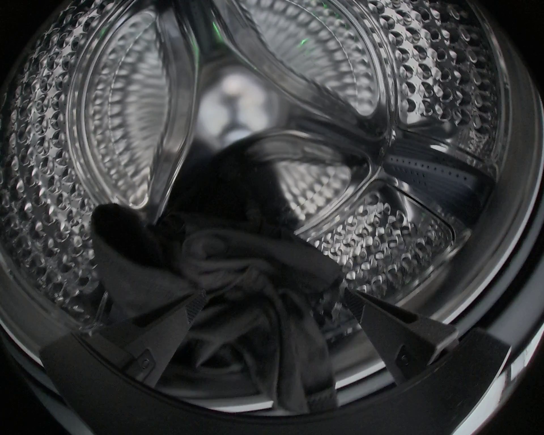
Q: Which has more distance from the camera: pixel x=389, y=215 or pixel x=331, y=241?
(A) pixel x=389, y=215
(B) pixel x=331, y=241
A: B
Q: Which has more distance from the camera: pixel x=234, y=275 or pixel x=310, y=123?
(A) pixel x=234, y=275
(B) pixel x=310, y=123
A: B
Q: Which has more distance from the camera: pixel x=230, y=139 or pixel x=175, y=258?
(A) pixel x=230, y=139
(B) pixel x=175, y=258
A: A
